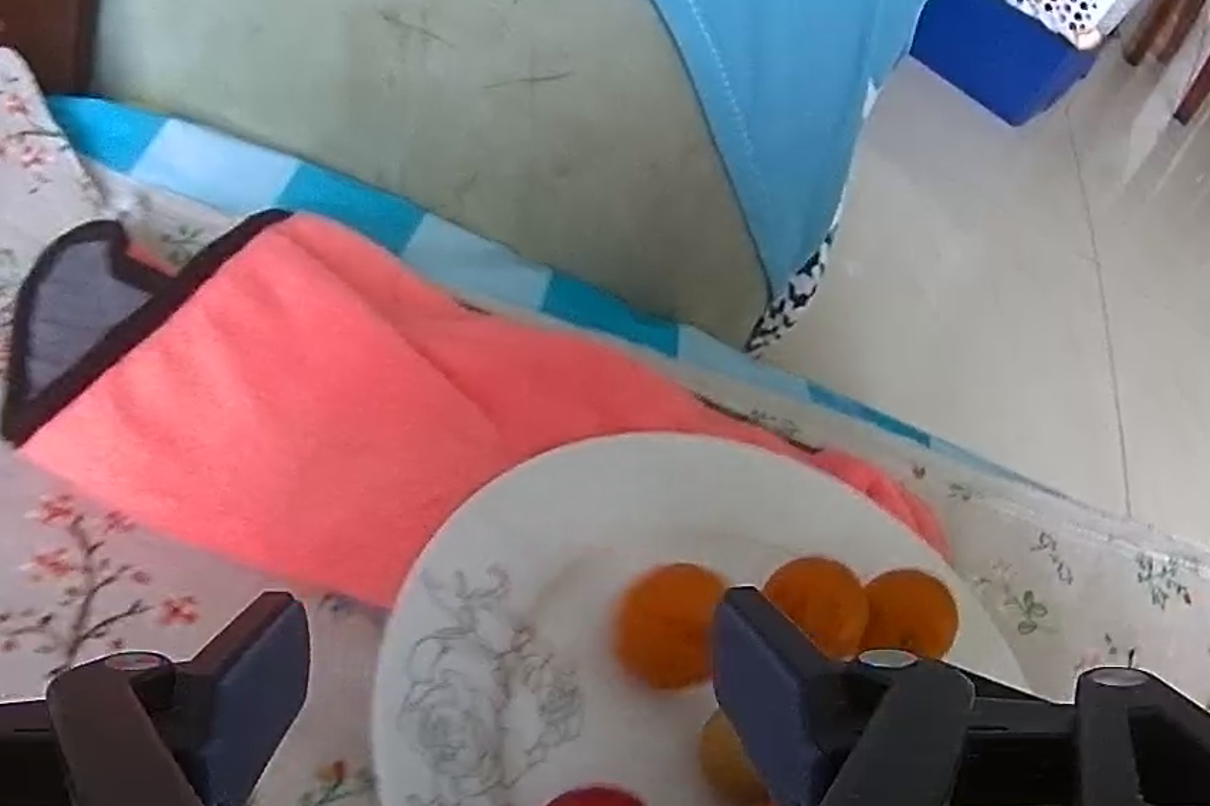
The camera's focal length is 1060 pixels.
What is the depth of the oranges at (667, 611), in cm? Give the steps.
Real size ≈ 3.4 cm
Opposite edges: (652, 688), (677, 564)
Size in the image = √((677 - 652)² + (688 - 564)²) = 126 px
Depth = focal length × real size / size in the image = 1060 × 3.4 / 126 = 28.6 cm
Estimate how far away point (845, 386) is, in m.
0.971
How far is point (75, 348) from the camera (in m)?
0.299
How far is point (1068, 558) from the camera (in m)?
0.374
